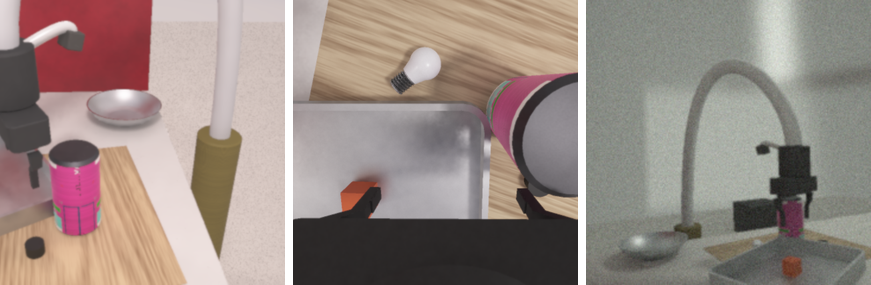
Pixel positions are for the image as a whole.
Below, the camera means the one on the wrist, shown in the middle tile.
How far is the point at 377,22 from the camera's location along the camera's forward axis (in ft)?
0.72

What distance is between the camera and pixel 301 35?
0.757 feet

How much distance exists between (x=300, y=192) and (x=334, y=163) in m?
0.05

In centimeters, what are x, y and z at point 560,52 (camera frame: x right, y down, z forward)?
(11.8, -8.4, 21.0)

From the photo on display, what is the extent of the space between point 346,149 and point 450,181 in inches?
4.48

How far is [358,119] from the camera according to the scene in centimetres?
24.2

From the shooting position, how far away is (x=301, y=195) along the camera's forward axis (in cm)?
27.0

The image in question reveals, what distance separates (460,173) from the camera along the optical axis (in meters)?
0.25

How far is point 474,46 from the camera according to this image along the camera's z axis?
0.22 metres

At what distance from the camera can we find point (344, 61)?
23.2 cm

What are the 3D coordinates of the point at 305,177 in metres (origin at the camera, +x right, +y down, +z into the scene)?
(-0.139, 0.038, 0.264)

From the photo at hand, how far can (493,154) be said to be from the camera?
0.24 metres
